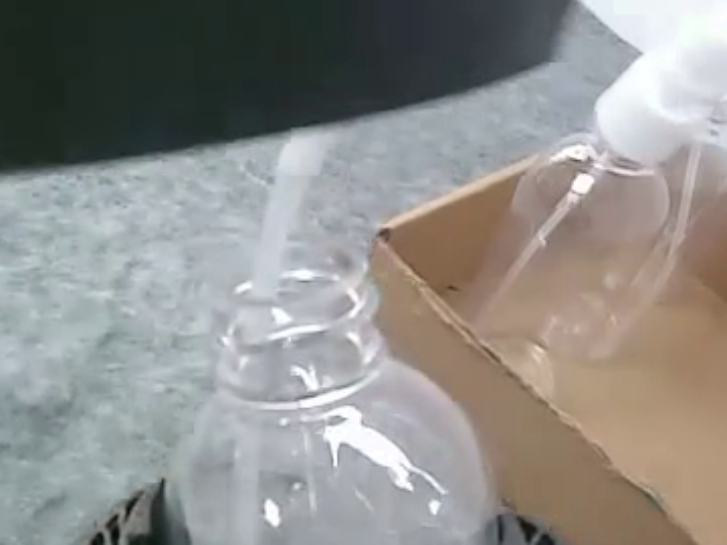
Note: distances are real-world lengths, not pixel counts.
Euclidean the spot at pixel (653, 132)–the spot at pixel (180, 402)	16 cm.
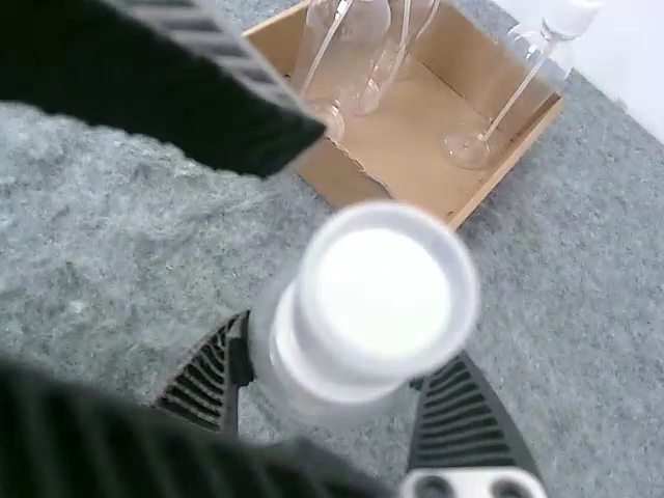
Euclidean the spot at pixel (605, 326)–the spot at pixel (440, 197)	14 cm.
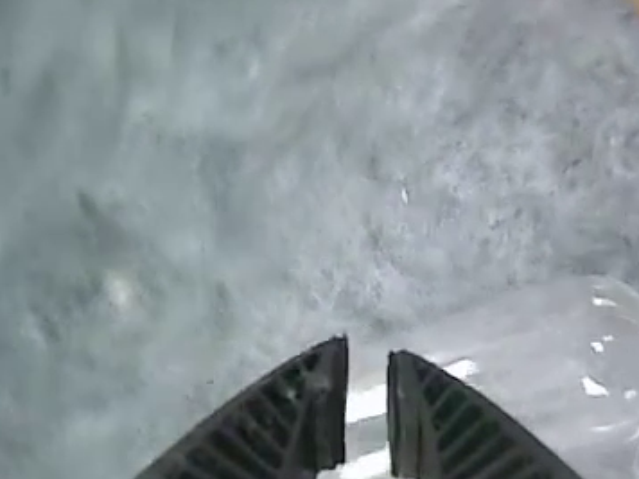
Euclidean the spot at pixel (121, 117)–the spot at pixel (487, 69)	9 cm.
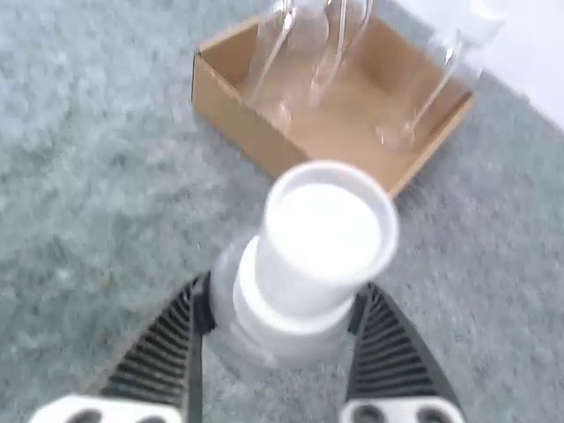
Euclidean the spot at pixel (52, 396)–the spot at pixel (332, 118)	28 cm.
